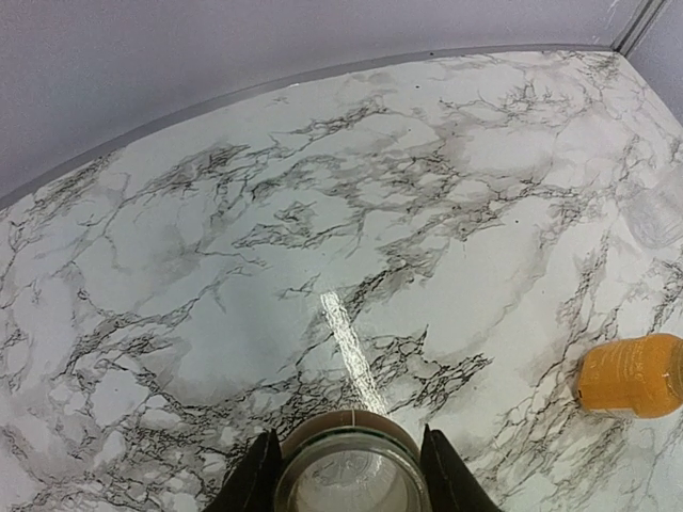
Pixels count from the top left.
Input: Is point (86, 232) located more distant from the camera compared to point (207, 124)? Write 1 for yes and 0 for no.
Output: 0
Input: Is point (257, 350) located more distant from the camera compared to point (613, 265)? Write 1 for yes and 0 for no.
Output: 0
Input: Is point (137, 230) located more distant from the camera compared to point (192, 467)? Write 1 for yes and 0 for no.
Output: 1
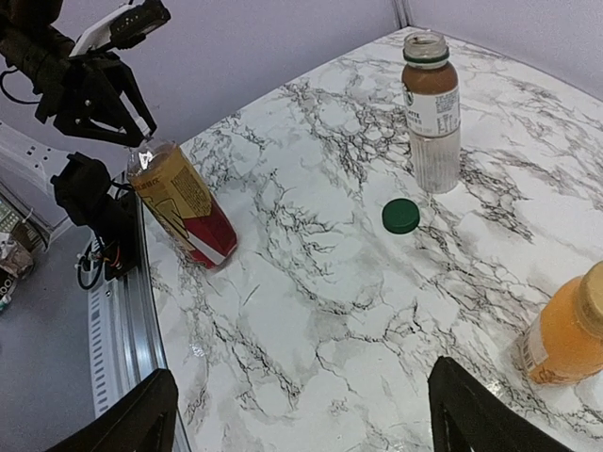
Input: Is point (187, 66) located more distant from the camera compared to point (239, 288)? Write 1 for yes and 0 for no.
Output: 1
Input: Is point (474, 83) located more distant from the camera compared to point (271, 340)? Write 1 for yes and 0 for no.
Output: 1
Input: Is point (503, 202) located more distant from the camera compared to point (56, 83)? Write 1 for yes and 0 for no.
Output: 1
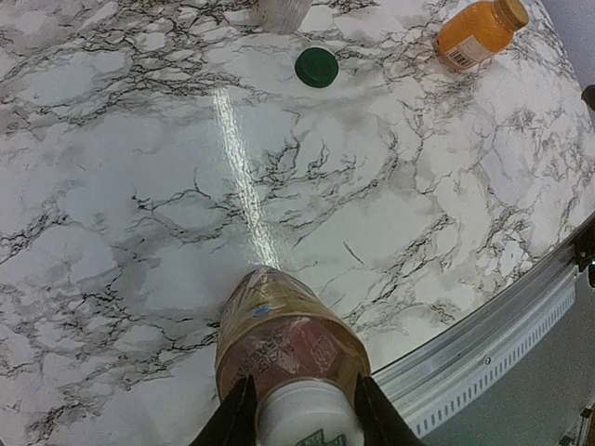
Input: Is point (563, 243) located more distant from the camera compared to point (313, 271)? Write 1 for yes and 0 for no.
Output: 1
Input: Is point (61, 81) located more distant from the camera compared to point (434, 360)? Write 1 for yes and 0 for no.
Output: 0
Input: Is point (243, 37) located more distant from the camera compared to point (267, 318)? Write 1 for yes and 0 for no.
Output: 1
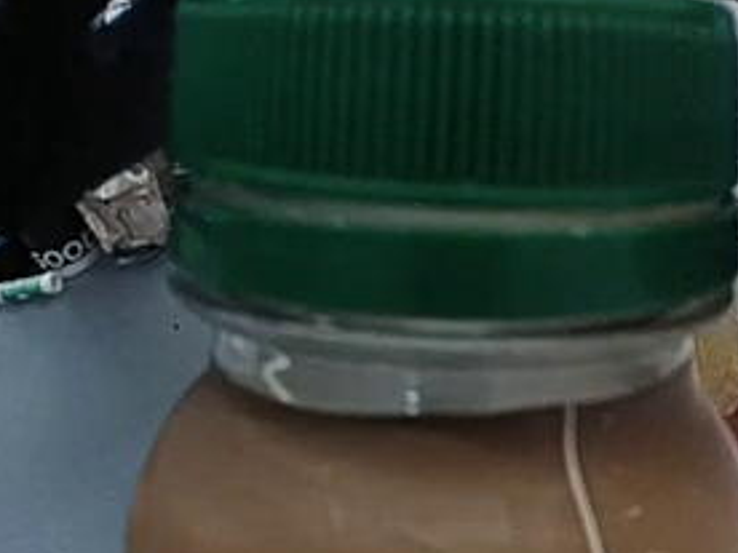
Input: Is point (413, 356) located more distant from the camera compared to point (84, 396)? Write 1 for yes and 0 for no.
Output: 0
Input: Is point (490, 468) located more distant from the camera compared to point (70, 506)? Write 1 for yes and 0 for no.
Output: 0
Input: Is point (28, 511) located more distant from the camera compared to point (351, 524)? Write 1 for yes and 0 for no.
Output: 1
